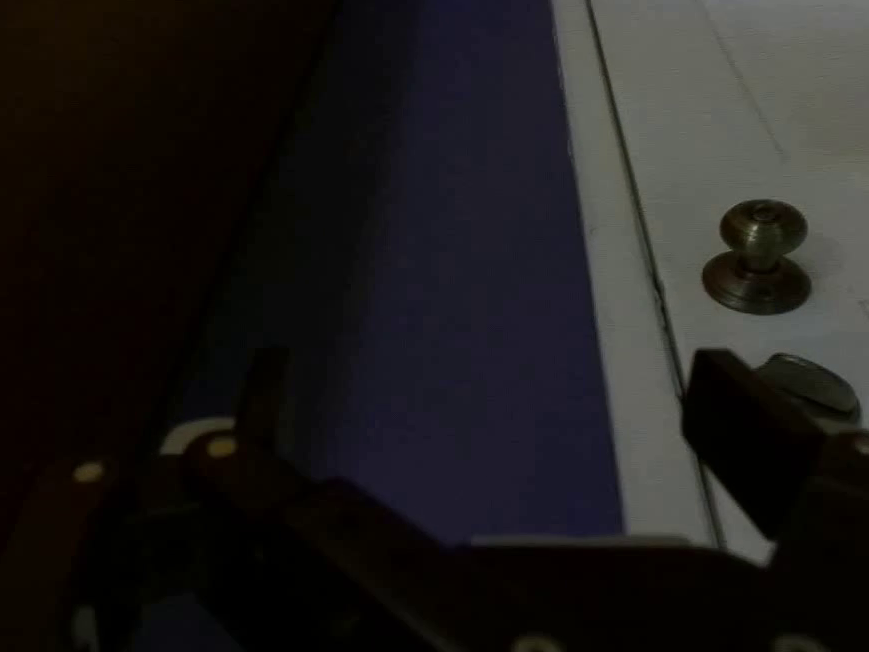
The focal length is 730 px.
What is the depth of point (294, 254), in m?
0.640
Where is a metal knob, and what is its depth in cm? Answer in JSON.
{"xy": [754, 280], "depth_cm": 50.9}
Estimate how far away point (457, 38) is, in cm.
91.8
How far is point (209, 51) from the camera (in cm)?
62.5
